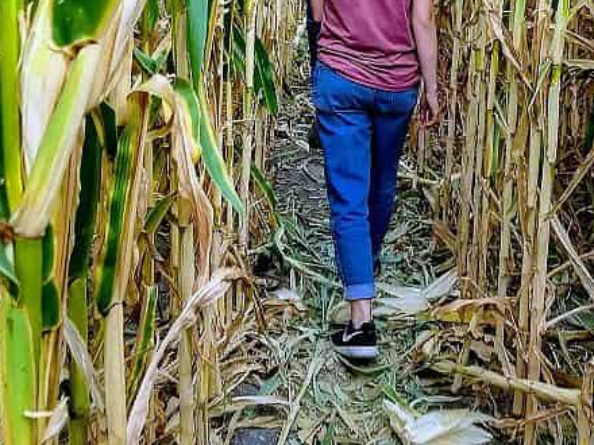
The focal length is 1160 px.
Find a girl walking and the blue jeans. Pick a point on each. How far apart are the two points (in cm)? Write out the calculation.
Girl walking: at (367, 60), depth ≈ 337.7 cm
Blue jeans: at (359, 167), depth ≈ 343.5 cm
Difference across the image ≈ 31.8 cm
Depth difference = 343.5 - 337.7 = 5.8 cm
Total distance = √(difference across the image² + depth difference²) = √(31.8² + 5.8²) = 32.3 cm
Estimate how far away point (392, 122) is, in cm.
346.0
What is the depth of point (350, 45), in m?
3.382
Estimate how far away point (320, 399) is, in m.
3.092
